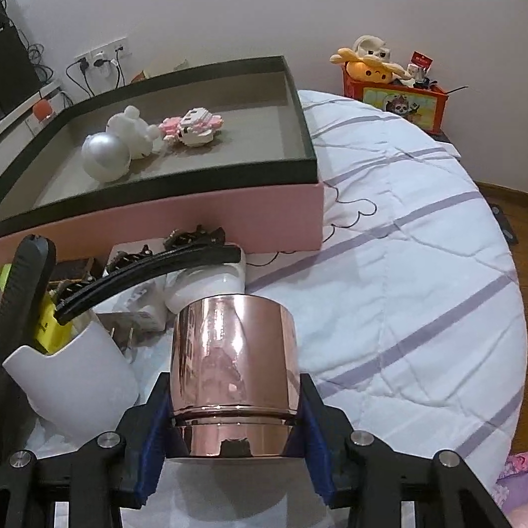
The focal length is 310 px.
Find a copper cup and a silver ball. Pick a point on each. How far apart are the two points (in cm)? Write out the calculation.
Copper cup: at (234, 346), depth ≈ 9.6 cm
Silver ball: at (106, 157), depth ≈ 22.0 cm
Offset in the image plane ≈ 17.2 cm
Depth offset = 22.0 - 9.6 = 12.4 cm
Straight-line distance = sqrt(offset in the image plane^2 + depth offset^2) = sqrt(17.2^2 + 12.4^2) = 21.2 cm
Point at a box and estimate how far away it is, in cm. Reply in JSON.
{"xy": [420, 107], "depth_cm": 68.9}
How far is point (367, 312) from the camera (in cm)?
14.4
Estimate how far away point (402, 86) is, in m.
0.651
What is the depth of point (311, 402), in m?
0.095
